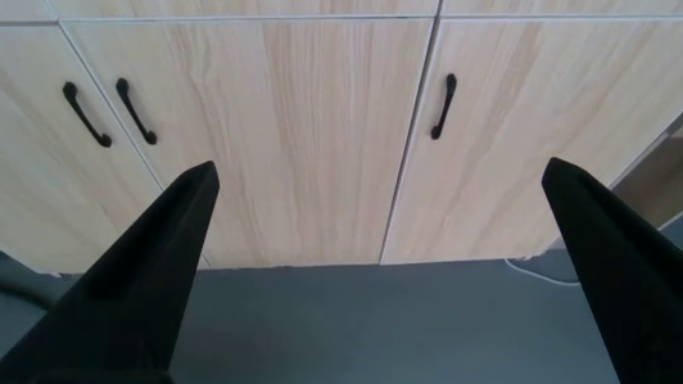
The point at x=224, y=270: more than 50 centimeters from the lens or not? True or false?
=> True.
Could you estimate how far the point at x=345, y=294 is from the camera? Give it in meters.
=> About 1.181 meters.
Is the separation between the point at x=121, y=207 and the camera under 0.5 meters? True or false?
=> False.
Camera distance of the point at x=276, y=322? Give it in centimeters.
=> About 114.9 centimeters.
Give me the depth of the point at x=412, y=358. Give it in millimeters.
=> About 1102 millimeters.
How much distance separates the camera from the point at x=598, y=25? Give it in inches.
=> About 22.9 inches.
